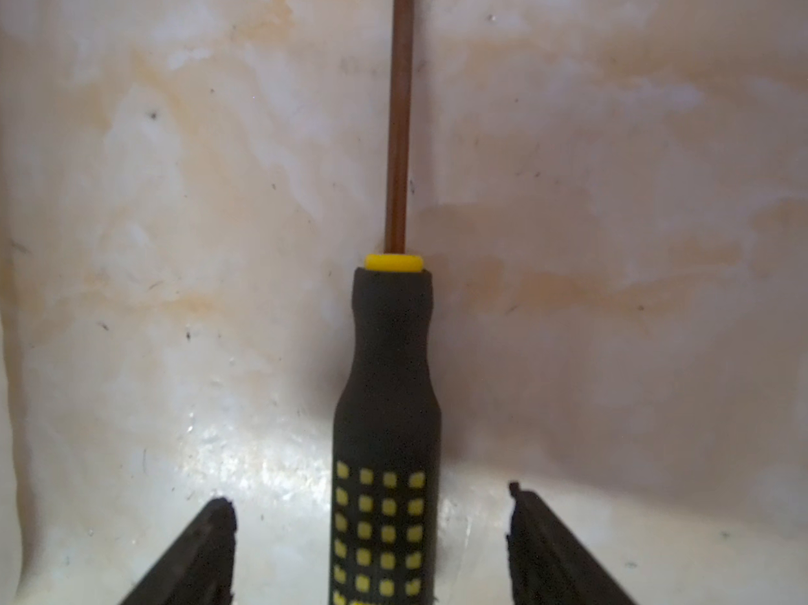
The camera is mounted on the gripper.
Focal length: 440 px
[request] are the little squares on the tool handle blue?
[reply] No, they're yellow.
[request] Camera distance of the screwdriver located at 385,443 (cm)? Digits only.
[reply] 9.3
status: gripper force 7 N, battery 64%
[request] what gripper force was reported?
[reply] The gripper force is 7 N.
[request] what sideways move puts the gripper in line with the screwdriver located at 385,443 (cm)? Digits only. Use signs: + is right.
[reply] 0.5
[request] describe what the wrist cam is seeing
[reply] A screwdriver with a black and yellow handle lies on a glossy, marbled cream surface, with two dark gripper fingertips at the bottom.
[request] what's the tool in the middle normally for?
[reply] Turning screws.
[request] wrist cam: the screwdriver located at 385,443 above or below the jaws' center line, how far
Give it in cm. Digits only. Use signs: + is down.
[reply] -1.9
